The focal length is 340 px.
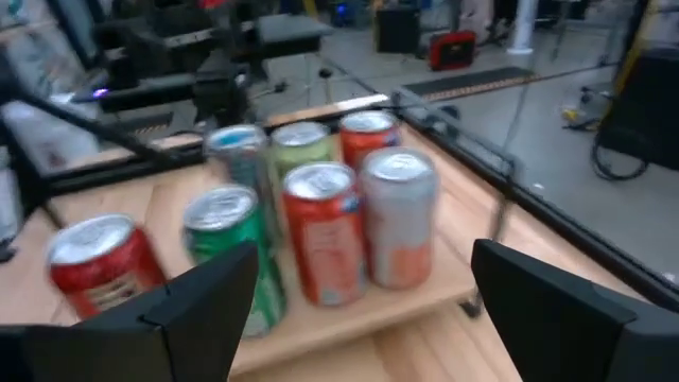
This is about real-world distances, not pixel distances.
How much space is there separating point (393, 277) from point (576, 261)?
0.780ft

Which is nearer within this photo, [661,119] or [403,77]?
[661,119]

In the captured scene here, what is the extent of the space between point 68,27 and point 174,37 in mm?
3817

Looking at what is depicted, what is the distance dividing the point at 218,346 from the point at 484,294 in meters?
0.074

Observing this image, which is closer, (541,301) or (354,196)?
(541,301)

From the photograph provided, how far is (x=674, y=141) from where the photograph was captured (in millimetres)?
1818

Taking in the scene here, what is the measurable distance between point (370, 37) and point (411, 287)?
5.783 m

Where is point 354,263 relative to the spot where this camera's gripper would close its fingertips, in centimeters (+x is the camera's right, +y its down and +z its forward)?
(0.4, 4.1, 18.3)

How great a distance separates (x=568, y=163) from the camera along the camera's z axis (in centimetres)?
202.7

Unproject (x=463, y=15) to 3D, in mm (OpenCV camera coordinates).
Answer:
(1485, -2105, 4037)

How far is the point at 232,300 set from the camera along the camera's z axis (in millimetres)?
86

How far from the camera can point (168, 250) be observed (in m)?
0.410

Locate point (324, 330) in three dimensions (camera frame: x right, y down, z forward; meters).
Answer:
(-0.012, 0.121, 0.305)

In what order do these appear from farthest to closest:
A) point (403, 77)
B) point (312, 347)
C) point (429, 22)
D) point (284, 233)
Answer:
point (429, 22) → point (403, 77) → point (284, 233) → point (312, 347)

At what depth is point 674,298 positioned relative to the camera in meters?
0.325

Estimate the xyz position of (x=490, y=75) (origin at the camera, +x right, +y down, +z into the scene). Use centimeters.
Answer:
(152.4, -117.1, 340.5)

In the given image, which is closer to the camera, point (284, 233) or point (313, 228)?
point (313, 228)

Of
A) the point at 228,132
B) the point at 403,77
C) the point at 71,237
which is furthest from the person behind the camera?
the point at 403,77

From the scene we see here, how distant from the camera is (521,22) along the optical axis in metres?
3.725

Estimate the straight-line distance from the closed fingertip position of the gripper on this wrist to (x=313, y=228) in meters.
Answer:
0.158

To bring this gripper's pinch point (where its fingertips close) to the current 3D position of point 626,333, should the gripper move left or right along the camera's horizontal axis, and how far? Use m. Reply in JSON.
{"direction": "right", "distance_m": 0.037}

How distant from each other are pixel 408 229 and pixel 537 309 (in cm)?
20.6

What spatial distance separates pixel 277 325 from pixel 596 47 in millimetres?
4710

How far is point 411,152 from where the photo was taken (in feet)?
0.984

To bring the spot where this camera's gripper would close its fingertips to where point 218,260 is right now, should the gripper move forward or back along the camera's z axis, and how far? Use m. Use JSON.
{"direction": "back", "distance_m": 0.021}

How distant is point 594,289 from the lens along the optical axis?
7.1 centimetres

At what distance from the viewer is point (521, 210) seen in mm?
479
